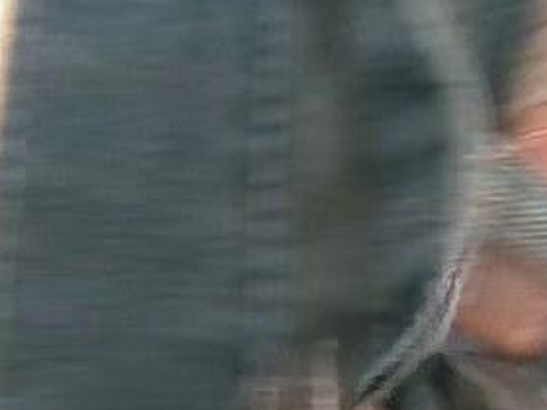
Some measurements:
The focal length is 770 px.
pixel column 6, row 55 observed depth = 118 mm
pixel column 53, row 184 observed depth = 112 mm
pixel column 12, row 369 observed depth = 101 mm
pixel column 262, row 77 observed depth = 116 mm
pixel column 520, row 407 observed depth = 74 mm
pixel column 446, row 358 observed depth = 90 mm
